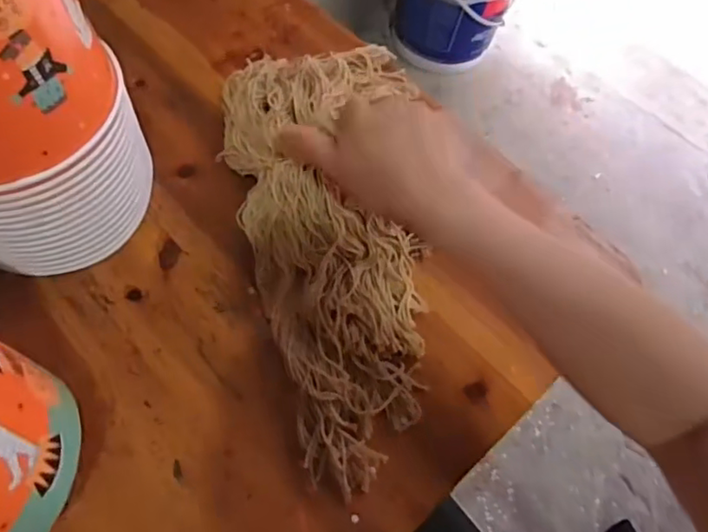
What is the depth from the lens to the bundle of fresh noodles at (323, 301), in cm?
48.1
